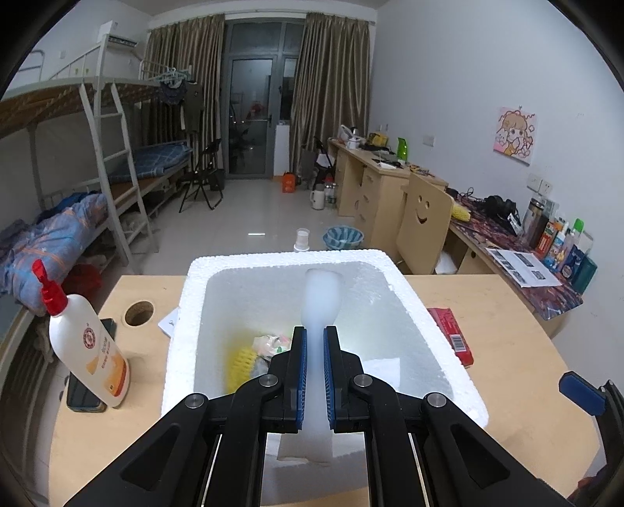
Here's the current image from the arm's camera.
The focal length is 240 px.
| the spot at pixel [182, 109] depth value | 212 cm |
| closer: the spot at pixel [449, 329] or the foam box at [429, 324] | The foam box at [429, 324] |
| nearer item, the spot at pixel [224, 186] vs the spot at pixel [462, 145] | The spot at pixel [462, 145] |
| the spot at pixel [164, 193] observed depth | 239 cm |
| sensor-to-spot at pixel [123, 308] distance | 32 cm |
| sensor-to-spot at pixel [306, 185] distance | 314 cm |
